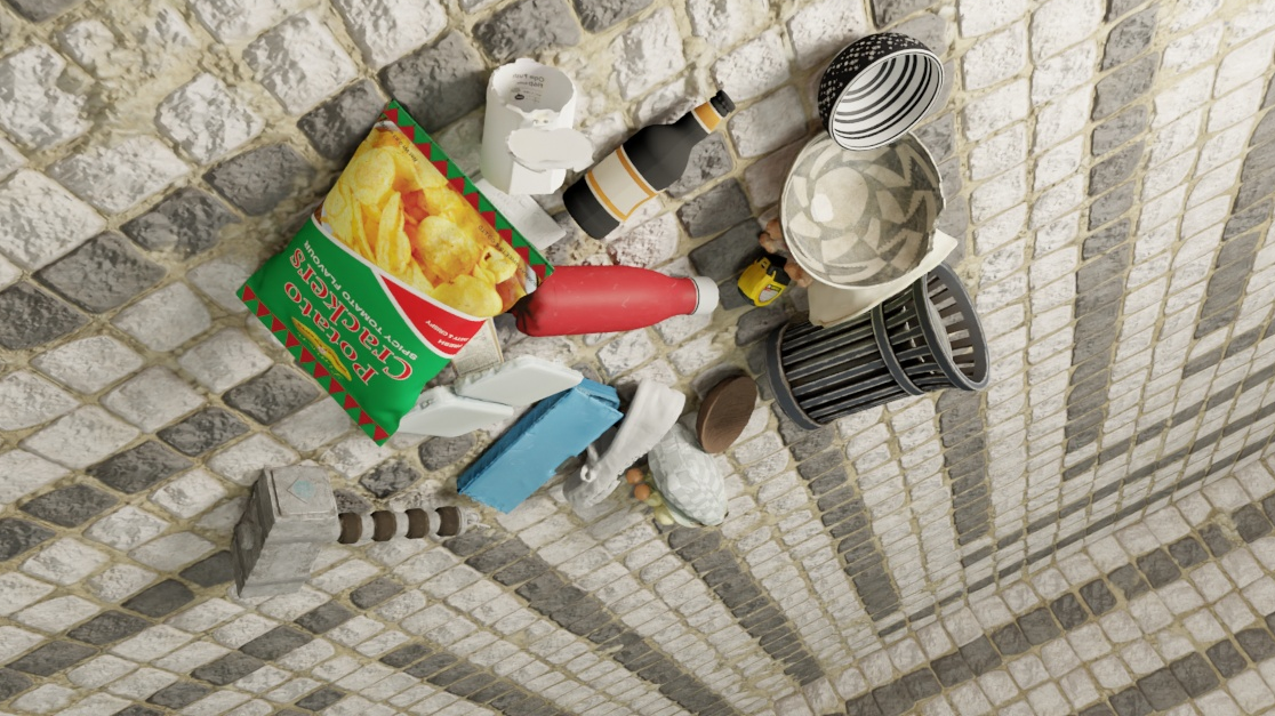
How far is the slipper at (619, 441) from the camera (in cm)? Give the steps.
Opposite edges: (670, 387), (575, 509)
Physical size across the view ~ 20.2 cm
Apparent size = sqrt((670 - 575)**2 + (509 - 387)**2) = 155 px
Focal length ~ 1050 px
Distance from the camera = focal length * physical size / apparent size = 1050 * 20.2 / 155 = 136.8 cm
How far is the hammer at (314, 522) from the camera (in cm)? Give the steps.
Opposite edges: (235, 592), (465, 512)
Physical size across the view ~ 30.1 cm
Apparent size = sqrt((465 - 235)**2 + (592 - 512)**2) = 244 px
Distance from the camera = focal length * physical size / apparent size = 1050 * 30.1 / 244 = 129.5 cm
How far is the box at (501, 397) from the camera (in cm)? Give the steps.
Opposite edges: (397, 433), (573, 369)
Physical size across the view ~ 20.4 cm
Apparent size = sqrt((573 - 397)**2 + (433 - 369)**2) = 187 px
Distance from the camera = focal length * physical size / apparent size = 1050 * 20.4 / 187 = 114.5 cm
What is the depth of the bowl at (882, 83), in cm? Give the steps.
Opposite edges: (818, 88), (943, 87)
Physical size across the view ~ 12.1 cm
Apparent size = sqrt((943 - 818)**2 + (88 - 87)**2) = 125 px
Distance from the camera = focal length * physical size / apparent size = 1050 * 12.1 / 125 = 101.6 cm
